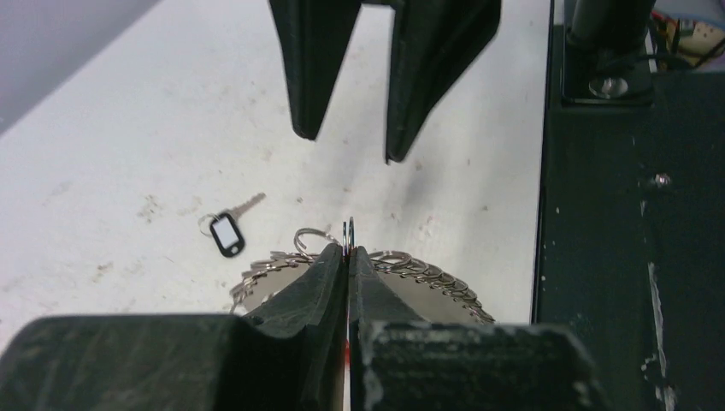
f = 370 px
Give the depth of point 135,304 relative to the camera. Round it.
About 30 centimetres.
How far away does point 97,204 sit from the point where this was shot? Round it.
About 39 centimetres.
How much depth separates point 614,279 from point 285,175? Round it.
About 12 centimetres.
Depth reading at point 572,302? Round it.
About 23 centimetres.
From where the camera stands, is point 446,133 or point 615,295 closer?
Point 615,295.
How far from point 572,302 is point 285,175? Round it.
About 25 centimetres.
